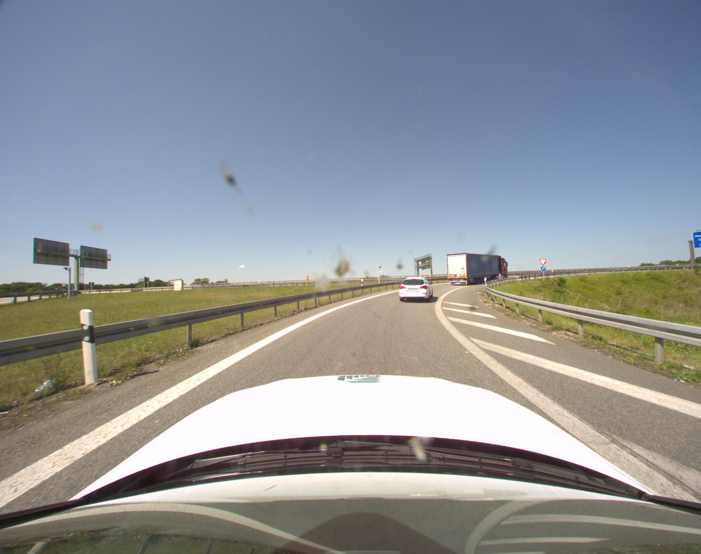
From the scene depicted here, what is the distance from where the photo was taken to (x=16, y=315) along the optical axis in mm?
10642

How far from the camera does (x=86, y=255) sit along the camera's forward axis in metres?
52.6

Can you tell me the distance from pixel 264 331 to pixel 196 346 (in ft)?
5.62

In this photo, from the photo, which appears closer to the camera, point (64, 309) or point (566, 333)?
point (566, 333)

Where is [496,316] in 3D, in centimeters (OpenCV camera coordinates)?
(532, 154, 988)

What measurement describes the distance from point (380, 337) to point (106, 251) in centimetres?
7517

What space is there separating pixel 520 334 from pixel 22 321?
1572 centimetres

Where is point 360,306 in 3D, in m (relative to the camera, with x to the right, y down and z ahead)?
(0.25, 1.54, 13.46)

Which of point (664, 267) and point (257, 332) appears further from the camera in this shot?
point (664, 267)

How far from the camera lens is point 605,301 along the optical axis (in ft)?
112

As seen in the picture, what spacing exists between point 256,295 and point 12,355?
19.6 meters

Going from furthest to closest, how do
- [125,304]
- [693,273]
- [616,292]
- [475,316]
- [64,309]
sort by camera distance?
[693,273], [616,292], [125,304], [64,309], [475,316]

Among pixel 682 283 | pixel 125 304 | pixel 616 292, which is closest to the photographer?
pixel 125 304

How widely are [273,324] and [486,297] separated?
1473 centimetres

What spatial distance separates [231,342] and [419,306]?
9380mm

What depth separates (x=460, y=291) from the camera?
2338 cm

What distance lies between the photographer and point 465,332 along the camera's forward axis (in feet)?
23.8

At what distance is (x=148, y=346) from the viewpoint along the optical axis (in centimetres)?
595

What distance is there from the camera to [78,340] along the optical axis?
4.16 meters

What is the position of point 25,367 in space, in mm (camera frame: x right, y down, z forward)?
(-5910, 1632, 4704)

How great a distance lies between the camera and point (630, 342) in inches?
241

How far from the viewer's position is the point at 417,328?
25.3 ft

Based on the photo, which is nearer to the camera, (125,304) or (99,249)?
(125,304)
